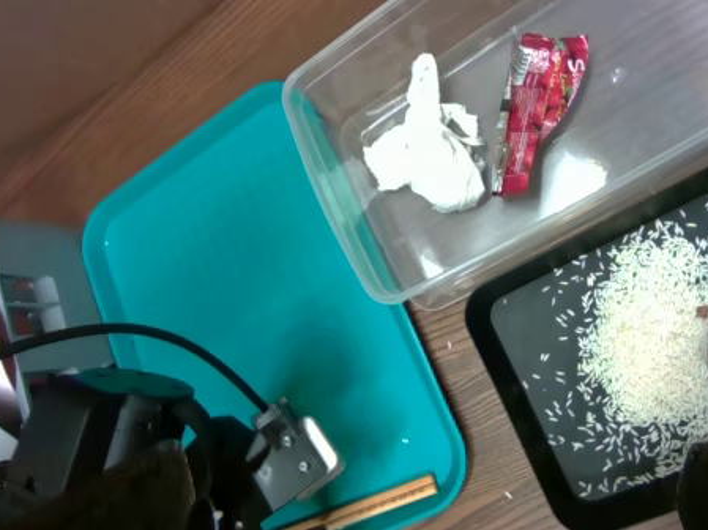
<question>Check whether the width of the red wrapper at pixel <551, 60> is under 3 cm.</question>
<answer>No.</answer>
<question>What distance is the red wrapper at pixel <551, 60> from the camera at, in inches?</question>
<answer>Estimated at 14.9 in.</answer>
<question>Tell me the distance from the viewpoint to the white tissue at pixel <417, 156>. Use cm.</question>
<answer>About 39.4 cm from the camera.</answer>
